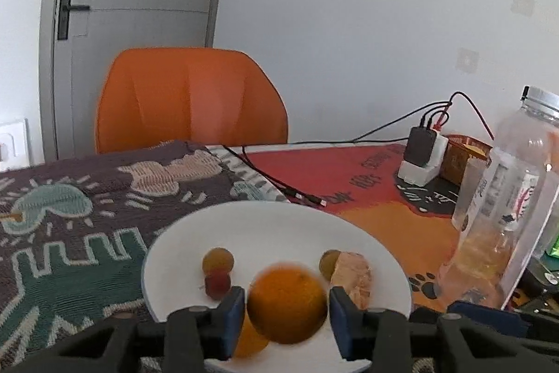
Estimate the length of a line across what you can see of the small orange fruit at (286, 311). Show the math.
Physical span ≈ 3.3 cm
Endpoints: (286, 264), (286, 343)
Span in the image = 343 - 264 = 79 px
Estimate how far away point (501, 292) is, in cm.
28.0
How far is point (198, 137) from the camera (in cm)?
82.0
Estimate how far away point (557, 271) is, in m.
0.388
